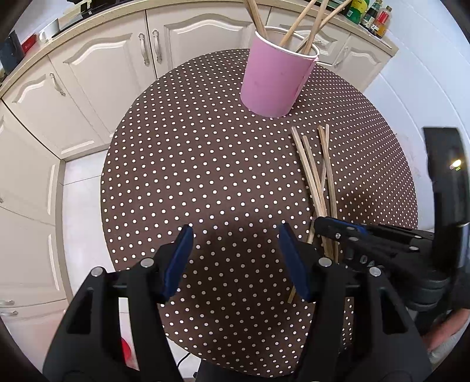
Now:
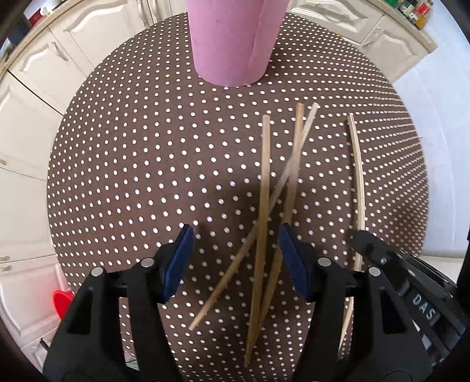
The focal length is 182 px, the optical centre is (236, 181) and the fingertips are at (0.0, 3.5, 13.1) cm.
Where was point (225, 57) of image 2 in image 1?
[279, 97]
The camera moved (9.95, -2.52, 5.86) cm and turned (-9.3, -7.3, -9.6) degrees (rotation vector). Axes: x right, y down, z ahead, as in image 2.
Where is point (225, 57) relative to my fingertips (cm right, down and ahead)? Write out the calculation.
Match in image 1: (279, 97)
Lens distortion: too large to triangulate
Depth ≈ 12.0 cm
Right of the camera ≈ -0.9 cm
Down from the camera ≈ -9.9 cm
From the fingertips = (right, down, depth) - fingertips = (-0.9, -9.9, 12.0) - (0.0, 3.5, 13.1) = (-0.9, -13.4, -1.1) cm
Between the fingers? no
